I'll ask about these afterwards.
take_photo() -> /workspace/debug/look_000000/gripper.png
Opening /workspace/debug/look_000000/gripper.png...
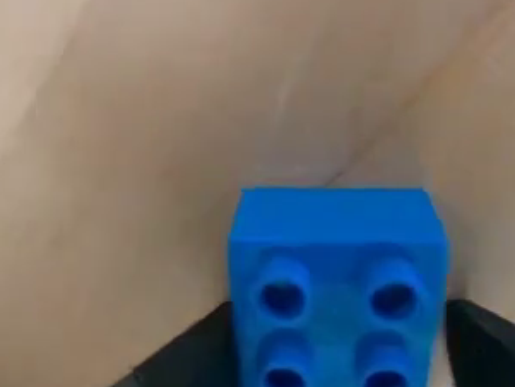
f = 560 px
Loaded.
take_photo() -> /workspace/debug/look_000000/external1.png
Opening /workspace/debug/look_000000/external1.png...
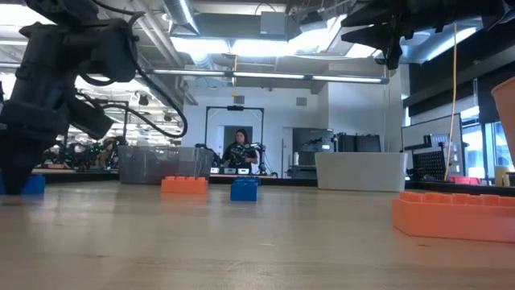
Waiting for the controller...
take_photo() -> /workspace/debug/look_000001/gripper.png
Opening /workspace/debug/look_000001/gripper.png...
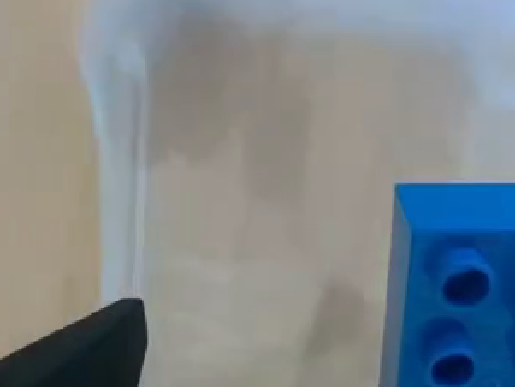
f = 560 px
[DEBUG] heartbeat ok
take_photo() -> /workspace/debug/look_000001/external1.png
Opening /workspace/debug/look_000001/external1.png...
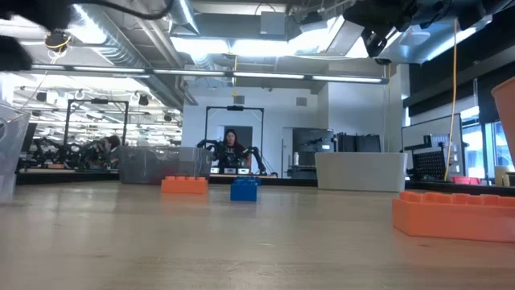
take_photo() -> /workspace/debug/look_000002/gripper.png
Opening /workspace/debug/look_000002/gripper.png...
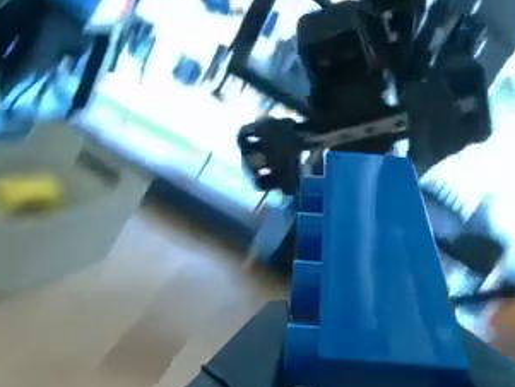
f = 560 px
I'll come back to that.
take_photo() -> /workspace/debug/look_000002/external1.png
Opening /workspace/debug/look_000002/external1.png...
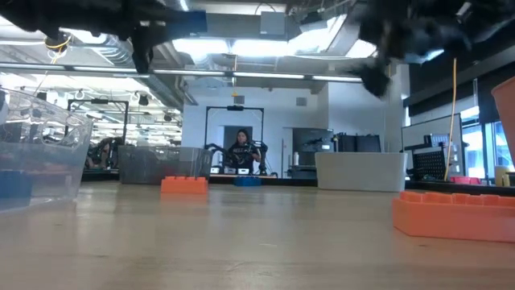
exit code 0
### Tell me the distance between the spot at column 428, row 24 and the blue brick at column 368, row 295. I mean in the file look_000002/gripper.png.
That's roughly 42.8 centimeters.

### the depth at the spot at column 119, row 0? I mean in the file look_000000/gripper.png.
About 8.4 centimeters.

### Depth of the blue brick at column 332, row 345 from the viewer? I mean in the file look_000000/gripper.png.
Its depth is about 8.2 centimeters.

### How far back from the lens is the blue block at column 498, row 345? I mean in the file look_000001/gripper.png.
Close to 8.2 centimeters.

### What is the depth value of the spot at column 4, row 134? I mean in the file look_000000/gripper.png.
I'd estimate 9.4 centimeters.

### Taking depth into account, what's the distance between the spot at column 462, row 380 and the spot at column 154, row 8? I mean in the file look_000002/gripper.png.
Around 349.0 centimeters.

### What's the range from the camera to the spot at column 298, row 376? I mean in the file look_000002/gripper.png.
About 7.3 centimeters.

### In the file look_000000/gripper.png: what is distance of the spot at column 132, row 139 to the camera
Approximately 9.3 centimeters.

